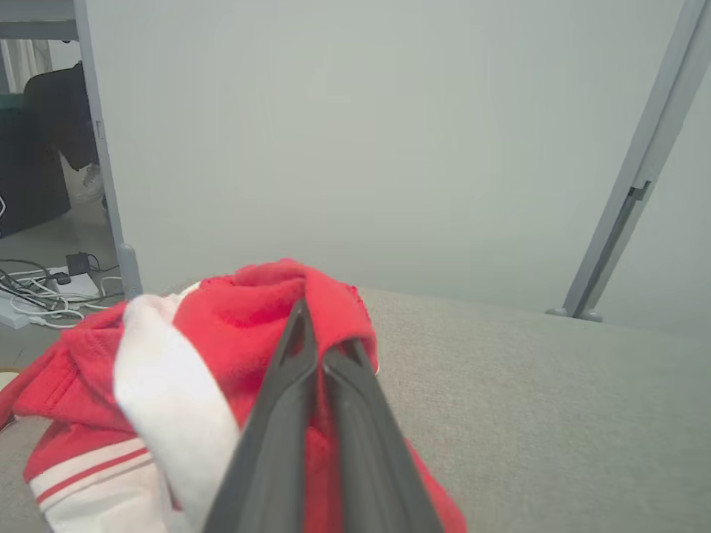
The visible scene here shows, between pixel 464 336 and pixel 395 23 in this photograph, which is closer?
pixel 464 336

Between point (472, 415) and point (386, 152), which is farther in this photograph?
point (386, 152)

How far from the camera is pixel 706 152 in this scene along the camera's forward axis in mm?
627

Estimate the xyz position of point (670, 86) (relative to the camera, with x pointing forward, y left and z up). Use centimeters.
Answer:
(59.5, -49.4, 28.3)

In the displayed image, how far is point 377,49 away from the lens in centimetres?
61.1

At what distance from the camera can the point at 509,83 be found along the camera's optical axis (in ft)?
2.012

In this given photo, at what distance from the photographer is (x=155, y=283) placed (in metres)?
0.848

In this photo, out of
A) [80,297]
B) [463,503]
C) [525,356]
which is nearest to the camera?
[463,503]

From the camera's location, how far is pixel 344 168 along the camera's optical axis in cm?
69.4

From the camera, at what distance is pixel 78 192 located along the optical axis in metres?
1.702

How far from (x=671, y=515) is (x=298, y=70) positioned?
2.317 ft

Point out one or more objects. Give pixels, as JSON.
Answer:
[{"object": "garment", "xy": [238, 326]}]

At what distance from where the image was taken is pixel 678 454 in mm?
267

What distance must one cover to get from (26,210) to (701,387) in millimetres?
2016

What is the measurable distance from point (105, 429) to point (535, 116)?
2.322 feet

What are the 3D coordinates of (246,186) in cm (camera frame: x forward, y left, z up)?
(72.7, 21.9, 16.0)

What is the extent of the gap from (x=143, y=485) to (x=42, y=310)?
1.055 m

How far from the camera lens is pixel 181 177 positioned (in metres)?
0.732
